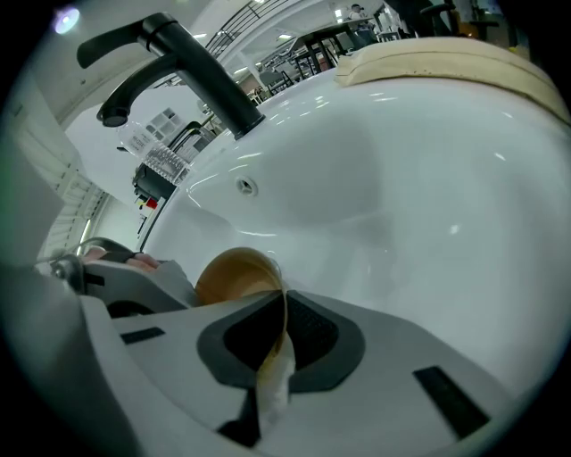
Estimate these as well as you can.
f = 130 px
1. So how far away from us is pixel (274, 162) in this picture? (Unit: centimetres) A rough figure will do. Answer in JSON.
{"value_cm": 11}
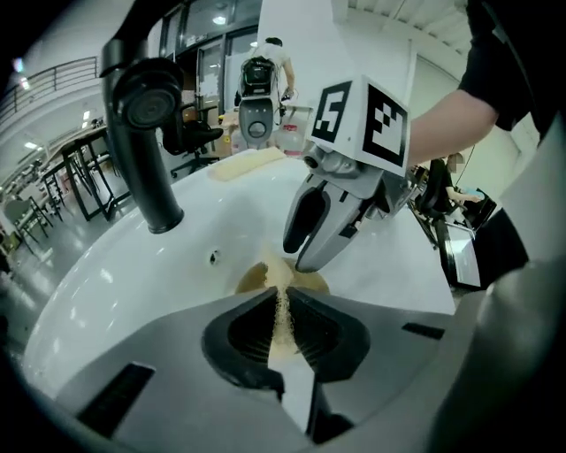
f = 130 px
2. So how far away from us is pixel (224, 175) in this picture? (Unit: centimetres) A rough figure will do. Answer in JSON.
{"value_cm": 22}
